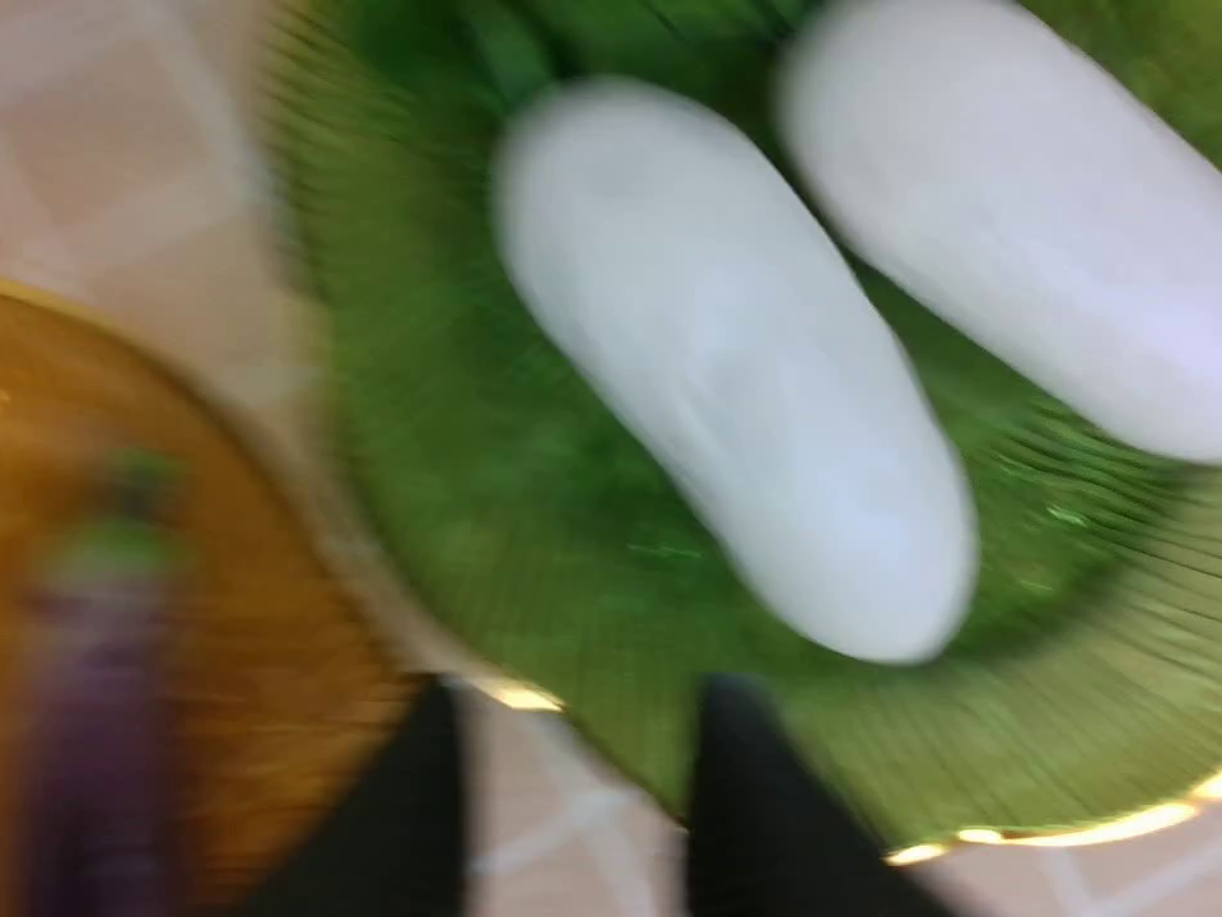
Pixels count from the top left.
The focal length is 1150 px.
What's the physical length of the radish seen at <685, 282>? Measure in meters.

0.134 m

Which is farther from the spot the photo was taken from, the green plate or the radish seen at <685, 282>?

The green plate

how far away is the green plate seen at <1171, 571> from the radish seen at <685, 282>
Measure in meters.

0.130 m

